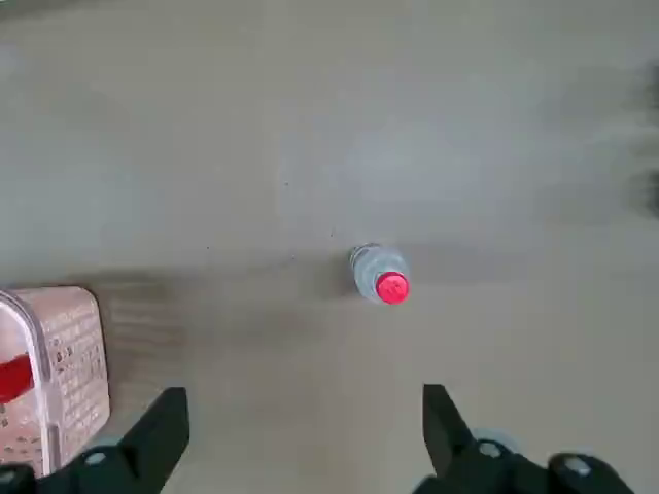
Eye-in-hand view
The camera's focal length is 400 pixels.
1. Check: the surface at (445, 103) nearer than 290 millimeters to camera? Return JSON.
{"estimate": false}
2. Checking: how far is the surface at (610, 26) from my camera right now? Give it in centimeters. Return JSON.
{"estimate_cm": 56.1}
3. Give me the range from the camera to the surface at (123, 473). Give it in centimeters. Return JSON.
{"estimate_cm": 9.7}
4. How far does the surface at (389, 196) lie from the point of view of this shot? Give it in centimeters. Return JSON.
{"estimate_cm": 59.2}
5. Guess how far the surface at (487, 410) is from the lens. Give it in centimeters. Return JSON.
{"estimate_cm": 62.4}
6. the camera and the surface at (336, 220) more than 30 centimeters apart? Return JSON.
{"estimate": true}
